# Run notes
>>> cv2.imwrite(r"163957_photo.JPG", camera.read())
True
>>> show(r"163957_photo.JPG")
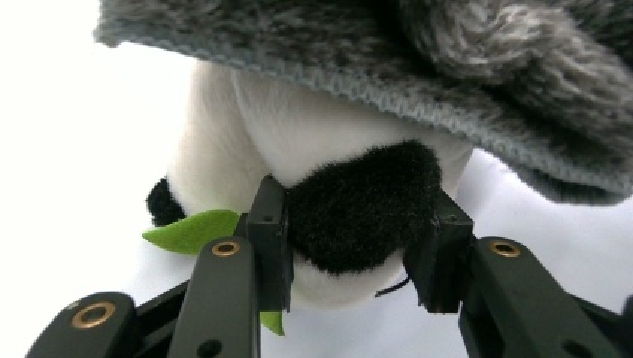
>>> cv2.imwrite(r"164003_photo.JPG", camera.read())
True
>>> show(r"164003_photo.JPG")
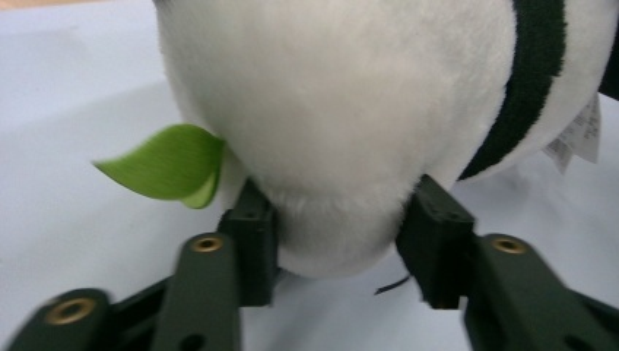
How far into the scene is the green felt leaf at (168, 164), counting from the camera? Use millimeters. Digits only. 84
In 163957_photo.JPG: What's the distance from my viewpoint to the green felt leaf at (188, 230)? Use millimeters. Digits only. 126
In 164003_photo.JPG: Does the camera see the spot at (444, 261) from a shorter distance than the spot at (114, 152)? yes
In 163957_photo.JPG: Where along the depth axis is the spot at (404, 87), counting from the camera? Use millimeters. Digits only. 80
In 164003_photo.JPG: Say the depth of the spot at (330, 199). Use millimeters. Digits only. 81
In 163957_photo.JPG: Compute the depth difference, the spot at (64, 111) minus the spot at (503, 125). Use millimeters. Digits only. 134
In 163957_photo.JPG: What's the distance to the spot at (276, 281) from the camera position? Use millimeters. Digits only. 77
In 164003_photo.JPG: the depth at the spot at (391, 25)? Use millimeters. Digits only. 68
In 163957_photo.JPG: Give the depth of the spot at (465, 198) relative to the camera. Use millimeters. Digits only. 237
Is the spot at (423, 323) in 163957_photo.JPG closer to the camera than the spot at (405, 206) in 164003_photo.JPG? no
